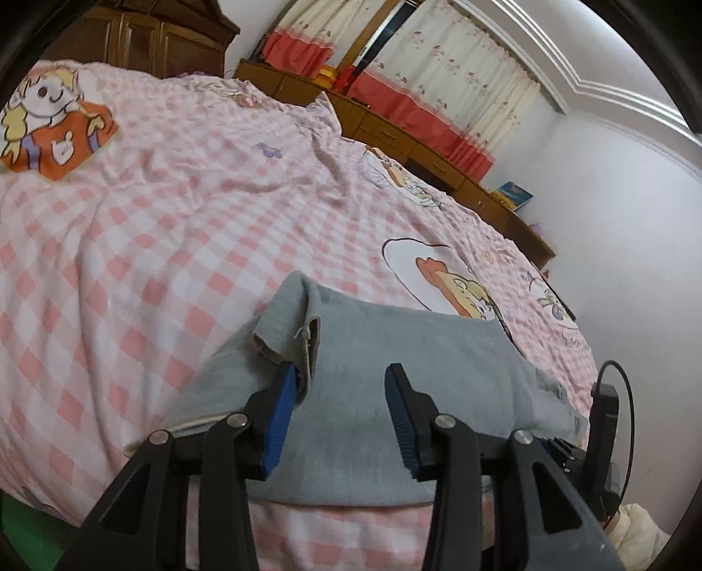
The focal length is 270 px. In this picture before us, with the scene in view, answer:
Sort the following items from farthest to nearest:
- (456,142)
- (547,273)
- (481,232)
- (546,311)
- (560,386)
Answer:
(456,142) → (547,273) → (481,232) → (546,311) → (560,386)

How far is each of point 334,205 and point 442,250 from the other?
9.35 inches

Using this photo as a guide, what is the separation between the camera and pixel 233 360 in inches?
5.51

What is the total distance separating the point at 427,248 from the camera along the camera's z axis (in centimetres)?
50.8

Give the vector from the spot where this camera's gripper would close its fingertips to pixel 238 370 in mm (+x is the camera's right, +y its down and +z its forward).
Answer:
(-55, 3, 5)

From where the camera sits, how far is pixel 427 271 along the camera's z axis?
397 millimetres

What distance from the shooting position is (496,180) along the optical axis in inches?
103.16

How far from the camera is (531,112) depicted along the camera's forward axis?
1926 millimetres

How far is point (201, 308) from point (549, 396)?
50.7 centimetres

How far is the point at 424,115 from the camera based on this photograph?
6.883ft

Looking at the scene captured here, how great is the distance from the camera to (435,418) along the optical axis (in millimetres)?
77

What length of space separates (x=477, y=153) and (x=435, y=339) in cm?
298.5

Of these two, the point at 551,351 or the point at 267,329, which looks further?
the point at 551,351

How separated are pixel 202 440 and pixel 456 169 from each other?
9.031ft

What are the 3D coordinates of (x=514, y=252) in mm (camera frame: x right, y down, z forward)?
(699, -191, 900)

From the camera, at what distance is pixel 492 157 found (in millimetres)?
2363

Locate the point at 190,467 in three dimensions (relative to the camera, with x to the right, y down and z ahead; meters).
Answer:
(-0.046, 0.051, 0.061)

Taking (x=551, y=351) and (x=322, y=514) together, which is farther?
(x=551, y=351)

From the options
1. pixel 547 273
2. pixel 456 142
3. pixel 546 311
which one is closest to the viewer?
pixel 546 311

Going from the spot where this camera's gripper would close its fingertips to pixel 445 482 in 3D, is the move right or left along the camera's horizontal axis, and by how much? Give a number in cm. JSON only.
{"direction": "right", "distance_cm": 2.6}

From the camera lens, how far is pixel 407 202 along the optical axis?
0.603 meters

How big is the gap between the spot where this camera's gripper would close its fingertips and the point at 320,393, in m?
0.041

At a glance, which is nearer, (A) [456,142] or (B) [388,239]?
(B) [388,239]

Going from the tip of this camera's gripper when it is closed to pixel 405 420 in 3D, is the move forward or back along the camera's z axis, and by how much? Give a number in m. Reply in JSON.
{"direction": "back", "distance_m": 0.047}

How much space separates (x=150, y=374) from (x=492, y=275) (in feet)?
2.423

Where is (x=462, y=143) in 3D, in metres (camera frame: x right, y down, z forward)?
(1.287, -1.643, 2.266)

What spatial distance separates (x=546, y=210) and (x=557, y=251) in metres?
0.528
